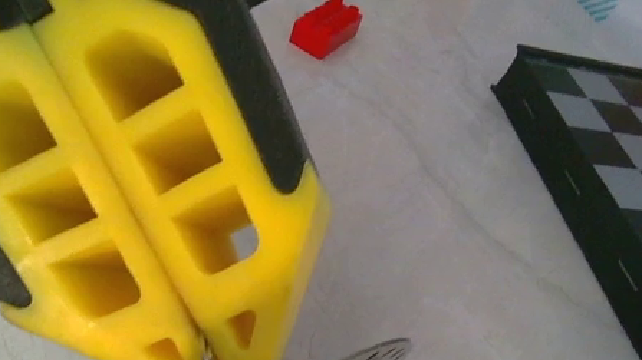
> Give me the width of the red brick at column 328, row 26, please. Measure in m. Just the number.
0.037
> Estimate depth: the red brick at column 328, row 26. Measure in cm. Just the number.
44.4
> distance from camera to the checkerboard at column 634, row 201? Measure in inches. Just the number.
14.4
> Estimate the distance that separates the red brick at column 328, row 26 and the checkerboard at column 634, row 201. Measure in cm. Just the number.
25.4
